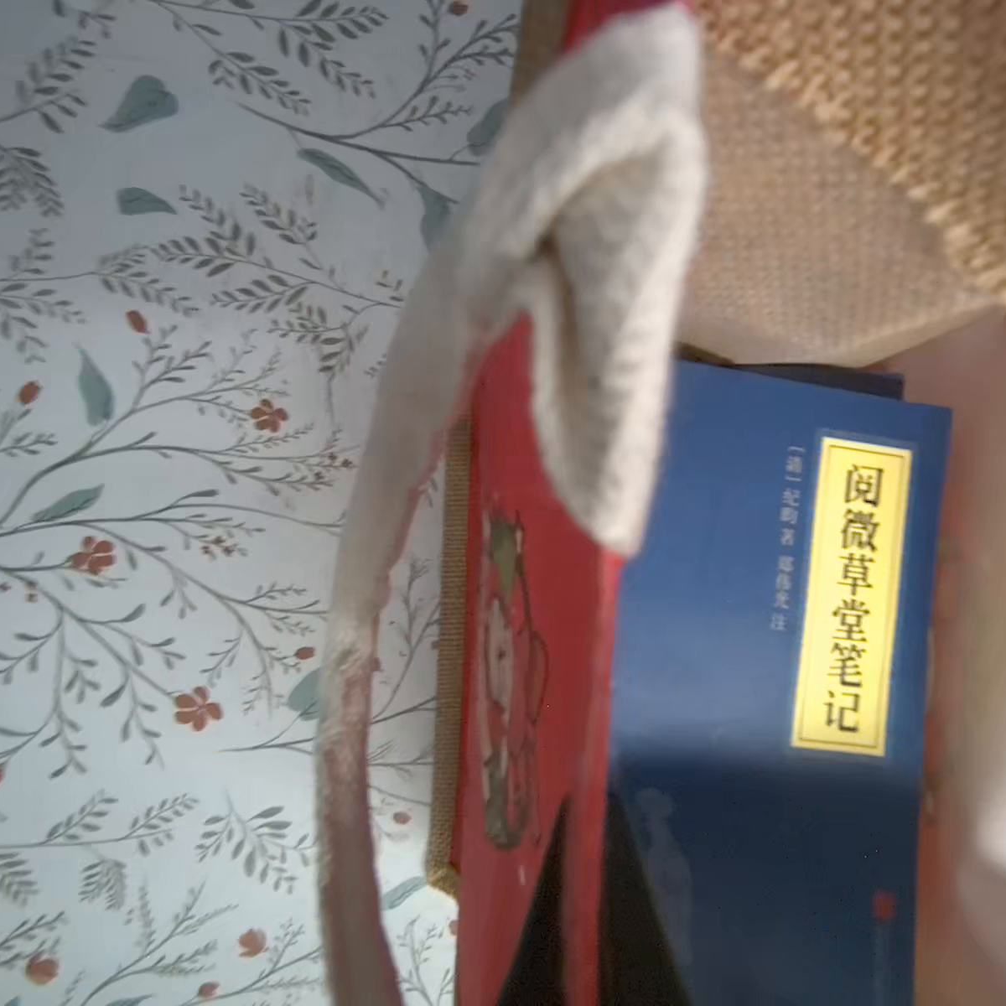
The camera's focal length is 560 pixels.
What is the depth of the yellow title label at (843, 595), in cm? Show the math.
Actual size: about 2.9 cm
Endpoints: (805, 592), (898, 600)
Size in the image = sqrt((898 - 805)^2 + (600 - 592)^2) = 93 px
Distance from the camera = focal length * actual size / size in the image = 560 * 2.9 / 93 = 17.5 cm
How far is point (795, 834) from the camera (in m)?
0.162
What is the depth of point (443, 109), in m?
0.271
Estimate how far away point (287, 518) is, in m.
0.259
